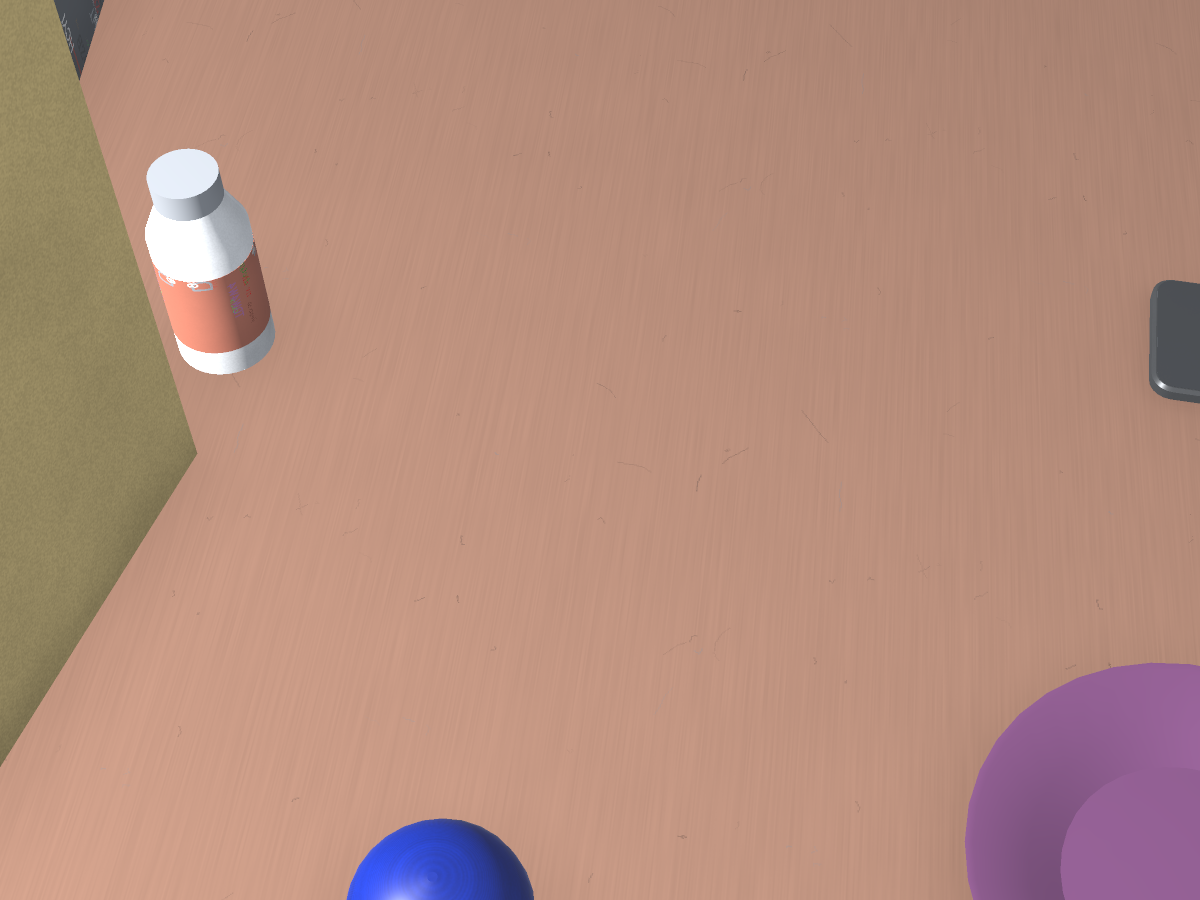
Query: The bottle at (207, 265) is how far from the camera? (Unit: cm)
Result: 75.0 cm
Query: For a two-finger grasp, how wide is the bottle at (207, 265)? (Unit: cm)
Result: 4.3 cm
